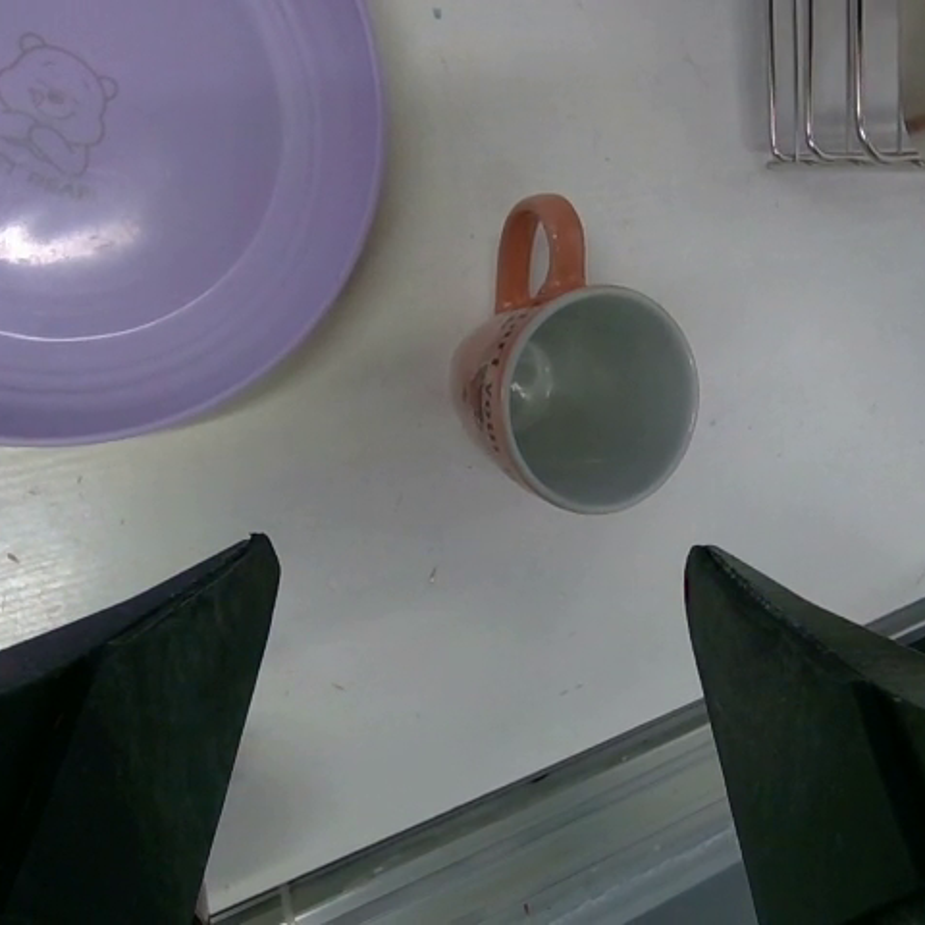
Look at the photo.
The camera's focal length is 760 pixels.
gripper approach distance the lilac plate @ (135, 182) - 13.8 cm
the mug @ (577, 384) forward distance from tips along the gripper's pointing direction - 13.4 cm
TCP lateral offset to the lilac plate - left 11.4 cm
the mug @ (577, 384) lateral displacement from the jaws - right 3.1 cm
